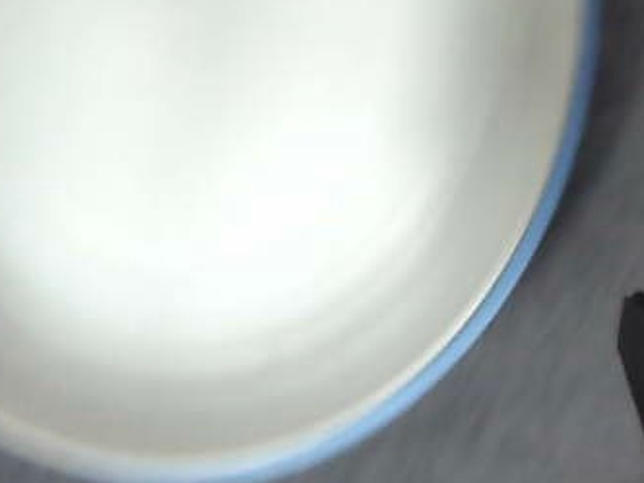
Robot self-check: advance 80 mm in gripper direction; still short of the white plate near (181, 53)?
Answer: yes
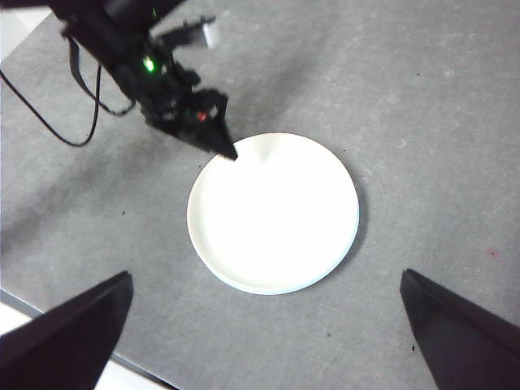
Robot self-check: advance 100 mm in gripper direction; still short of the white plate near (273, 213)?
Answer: yes
